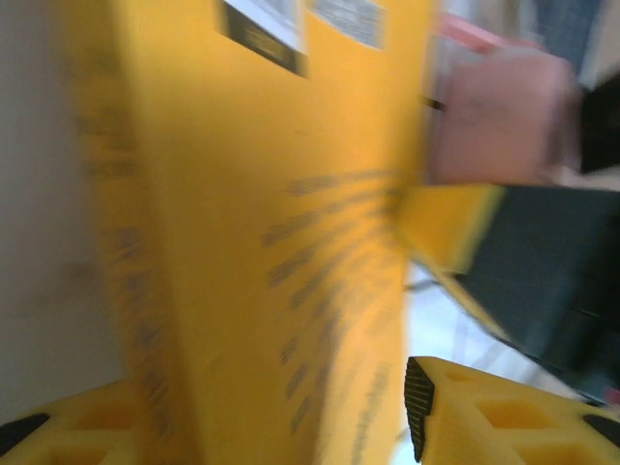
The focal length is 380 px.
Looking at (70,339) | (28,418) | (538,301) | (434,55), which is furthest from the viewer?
(434,55)

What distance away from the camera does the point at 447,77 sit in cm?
19.9

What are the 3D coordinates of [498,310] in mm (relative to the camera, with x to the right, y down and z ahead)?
(62, 25, 125)

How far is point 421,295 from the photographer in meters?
0.222

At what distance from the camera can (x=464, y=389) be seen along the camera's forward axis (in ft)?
0.237

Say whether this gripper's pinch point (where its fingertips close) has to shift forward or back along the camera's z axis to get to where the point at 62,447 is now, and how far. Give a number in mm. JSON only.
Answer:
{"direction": "back", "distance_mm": 36}

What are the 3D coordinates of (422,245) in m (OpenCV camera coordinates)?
(0.041, 0.004, 0.137)

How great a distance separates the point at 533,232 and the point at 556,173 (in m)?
0.079

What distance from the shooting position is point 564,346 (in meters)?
0.127

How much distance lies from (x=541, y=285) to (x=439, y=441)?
74 mm

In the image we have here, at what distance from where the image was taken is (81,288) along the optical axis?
0.086 metres

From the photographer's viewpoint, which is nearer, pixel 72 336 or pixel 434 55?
pixel 72 336

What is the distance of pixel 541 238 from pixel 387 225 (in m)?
0.052

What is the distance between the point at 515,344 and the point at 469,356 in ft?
0.684

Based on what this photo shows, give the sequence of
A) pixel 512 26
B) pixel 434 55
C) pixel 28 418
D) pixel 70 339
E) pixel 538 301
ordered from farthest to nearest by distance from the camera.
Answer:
pixel 512 26 → pixel 434 55 → pixel 538 301 → pixel 70 339 → pixel 28 418

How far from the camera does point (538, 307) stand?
0.123 metres

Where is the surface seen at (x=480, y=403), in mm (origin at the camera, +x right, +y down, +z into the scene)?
(32, 31, 71)

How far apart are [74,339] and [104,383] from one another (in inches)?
0.58

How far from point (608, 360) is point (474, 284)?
49 millimetres

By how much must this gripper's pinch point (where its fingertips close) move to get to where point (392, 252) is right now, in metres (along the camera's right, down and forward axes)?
(0.033, -0.027, 0.062)

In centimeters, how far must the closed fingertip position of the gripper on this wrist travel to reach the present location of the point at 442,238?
6.8

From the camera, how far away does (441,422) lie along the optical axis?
0.238ft

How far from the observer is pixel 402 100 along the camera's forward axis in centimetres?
14.7

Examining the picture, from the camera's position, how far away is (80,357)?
8.8 centimetres

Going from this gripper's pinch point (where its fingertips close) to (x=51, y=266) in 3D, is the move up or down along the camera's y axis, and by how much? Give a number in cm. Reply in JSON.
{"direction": "up", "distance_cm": 2.7}

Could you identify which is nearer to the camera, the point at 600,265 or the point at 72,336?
the point at 72,336

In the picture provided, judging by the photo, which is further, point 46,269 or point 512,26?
point 512,26
